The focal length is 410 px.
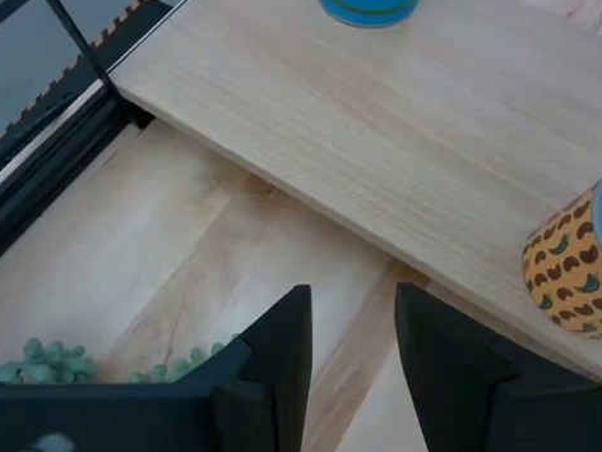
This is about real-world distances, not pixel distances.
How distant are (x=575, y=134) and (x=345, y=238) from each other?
0.472 feet

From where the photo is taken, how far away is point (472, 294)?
7.78 inches

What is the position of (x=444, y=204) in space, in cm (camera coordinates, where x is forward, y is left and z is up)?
(21.3, -7.5, 1.1)

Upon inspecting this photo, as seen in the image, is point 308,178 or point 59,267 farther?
point 59,267

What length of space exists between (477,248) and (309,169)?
0.096m

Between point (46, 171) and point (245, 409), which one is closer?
point (245, 409)

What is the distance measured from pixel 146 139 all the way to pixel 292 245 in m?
0.128

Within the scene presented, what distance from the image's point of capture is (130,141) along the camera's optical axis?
0.939ft

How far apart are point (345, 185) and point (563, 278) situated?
10.9 cm

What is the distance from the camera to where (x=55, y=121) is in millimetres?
271

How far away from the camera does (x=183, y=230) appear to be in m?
0.260

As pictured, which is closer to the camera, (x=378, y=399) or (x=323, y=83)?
(x=378, y=399)

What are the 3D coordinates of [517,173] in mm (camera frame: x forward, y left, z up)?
(218, -117, 29)

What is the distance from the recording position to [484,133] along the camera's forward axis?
22.8 centimetres

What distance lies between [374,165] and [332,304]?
8.3 cm

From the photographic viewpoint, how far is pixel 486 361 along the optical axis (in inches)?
2.48

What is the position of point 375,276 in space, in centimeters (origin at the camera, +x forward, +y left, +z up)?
(24.5, -4.5, -3.0)

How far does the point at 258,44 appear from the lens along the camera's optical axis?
0.843ft

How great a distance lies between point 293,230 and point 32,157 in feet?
0.551

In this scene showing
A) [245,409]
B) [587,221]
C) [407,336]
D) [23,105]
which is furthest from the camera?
[23,105]

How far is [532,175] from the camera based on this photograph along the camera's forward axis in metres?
0.218

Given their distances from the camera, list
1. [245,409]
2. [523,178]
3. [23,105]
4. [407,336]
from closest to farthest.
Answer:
[245,409]
[407,336]
[523,178]
[23,105]

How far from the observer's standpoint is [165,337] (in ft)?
0.774
